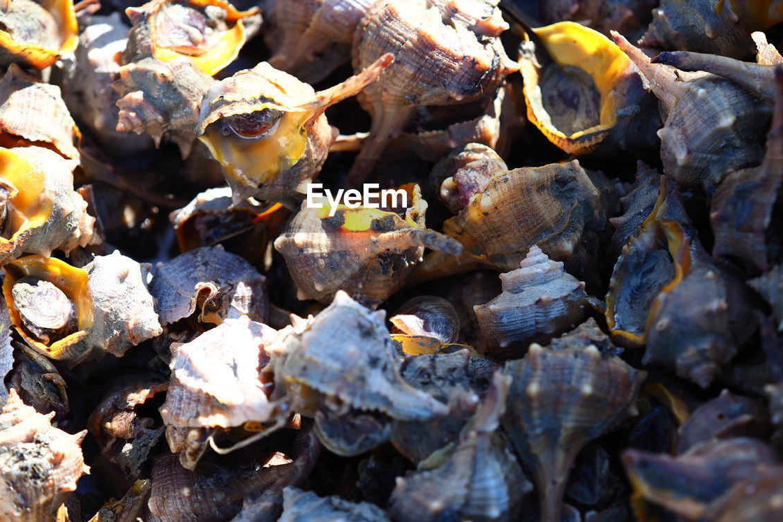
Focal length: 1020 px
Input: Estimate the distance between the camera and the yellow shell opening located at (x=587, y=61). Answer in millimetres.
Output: approx. 271 mm
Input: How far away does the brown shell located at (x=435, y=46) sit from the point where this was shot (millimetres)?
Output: approx. 252 mm
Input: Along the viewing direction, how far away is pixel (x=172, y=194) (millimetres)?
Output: approx. 298 mm
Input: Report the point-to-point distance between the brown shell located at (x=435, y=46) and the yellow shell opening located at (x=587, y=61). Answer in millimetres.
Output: approx. 45 mm
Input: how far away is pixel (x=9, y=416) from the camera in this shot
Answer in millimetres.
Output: approx. 238 mm
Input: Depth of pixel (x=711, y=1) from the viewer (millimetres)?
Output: approx. 250 mm
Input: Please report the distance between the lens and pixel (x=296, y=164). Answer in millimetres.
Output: approx. 250 mm
